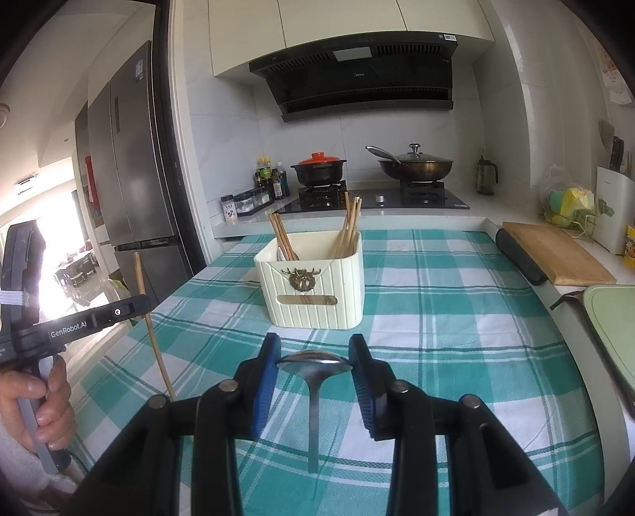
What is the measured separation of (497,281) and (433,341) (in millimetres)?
250

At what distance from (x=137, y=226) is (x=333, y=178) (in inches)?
41.45

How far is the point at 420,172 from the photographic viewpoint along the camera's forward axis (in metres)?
0.792

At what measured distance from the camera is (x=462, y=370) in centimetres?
26.4

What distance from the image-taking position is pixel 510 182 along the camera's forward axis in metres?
0.719

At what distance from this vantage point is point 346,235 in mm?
429

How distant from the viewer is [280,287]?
373mm

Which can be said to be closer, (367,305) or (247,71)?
(367,305)

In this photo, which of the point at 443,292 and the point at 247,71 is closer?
the point at 443,292

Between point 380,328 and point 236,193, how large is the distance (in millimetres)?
1011

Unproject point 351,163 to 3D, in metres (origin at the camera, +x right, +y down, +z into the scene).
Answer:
(0.204, -0.600, 1.214)

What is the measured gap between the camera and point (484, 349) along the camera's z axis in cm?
28.2

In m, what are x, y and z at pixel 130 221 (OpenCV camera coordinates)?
(-1.017, -0.297, 1.053)

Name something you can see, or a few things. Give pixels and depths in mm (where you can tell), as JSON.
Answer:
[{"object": "brass deer head badge", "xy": [301, 280], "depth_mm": 355}, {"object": "metal spoon", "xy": [314, 365], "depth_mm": 116}, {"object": "lidded wok", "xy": [415, 165], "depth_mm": 775}, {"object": "wooden cutting board", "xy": [556, 258]}, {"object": "red lid", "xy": [319, 159], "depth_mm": 959}]

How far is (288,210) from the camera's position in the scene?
942 mm

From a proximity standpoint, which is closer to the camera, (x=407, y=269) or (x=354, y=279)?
(x=354, y=279)

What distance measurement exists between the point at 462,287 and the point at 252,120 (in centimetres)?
134.4

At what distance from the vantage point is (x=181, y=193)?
0.837 metres
